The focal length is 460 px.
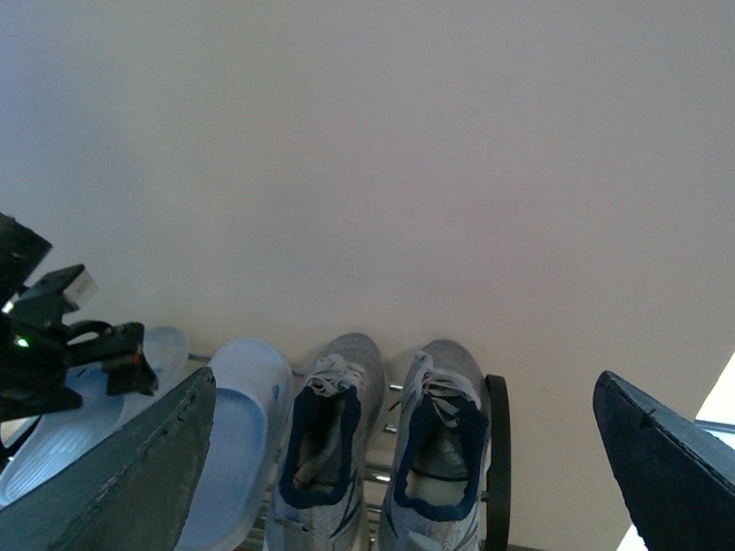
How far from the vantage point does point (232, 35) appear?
389mm

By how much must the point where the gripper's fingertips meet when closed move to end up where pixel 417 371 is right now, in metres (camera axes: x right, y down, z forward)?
(0.038, 0.060, 0.318)

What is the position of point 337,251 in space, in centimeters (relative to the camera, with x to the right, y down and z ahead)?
(-3.2, -3.0, 47.9)

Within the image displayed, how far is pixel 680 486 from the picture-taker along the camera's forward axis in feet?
0.242

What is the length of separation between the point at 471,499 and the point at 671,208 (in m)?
0.304

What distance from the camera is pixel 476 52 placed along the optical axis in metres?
0.367

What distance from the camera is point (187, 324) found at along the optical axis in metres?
0.554

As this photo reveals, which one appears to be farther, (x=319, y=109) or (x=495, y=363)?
(x=495, y=363)

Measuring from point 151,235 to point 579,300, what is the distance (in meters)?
0.461

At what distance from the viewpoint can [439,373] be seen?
0.388 metres

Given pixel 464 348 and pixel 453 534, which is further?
pixel 464 348

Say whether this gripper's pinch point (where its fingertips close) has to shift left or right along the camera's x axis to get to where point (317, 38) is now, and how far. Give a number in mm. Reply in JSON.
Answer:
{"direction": "left", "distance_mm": 50}

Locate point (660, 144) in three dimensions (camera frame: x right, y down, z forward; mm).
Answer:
(245, -114, 378)

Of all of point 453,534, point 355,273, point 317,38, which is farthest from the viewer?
point 355,273

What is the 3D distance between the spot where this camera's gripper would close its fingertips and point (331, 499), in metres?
0.272

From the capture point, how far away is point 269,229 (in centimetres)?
47.7

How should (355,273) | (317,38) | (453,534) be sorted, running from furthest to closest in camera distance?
(355,273) > (317,38) > (453,534)

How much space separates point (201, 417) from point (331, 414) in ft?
0.979

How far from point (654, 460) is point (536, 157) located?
0.365 metres

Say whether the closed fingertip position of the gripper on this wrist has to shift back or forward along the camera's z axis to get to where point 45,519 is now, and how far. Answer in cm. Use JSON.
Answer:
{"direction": "back", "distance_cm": 4.2}

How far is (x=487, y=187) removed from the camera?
42.3 cm

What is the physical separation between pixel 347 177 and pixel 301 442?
242mm

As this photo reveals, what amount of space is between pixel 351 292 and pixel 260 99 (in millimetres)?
213

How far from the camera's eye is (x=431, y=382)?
1.252ft

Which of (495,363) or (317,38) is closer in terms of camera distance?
(317,38)

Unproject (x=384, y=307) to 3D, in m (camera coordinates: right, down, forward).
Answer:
(0.018, 0.029, 0.503)

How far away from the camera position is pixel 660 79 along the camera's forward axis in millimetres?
356
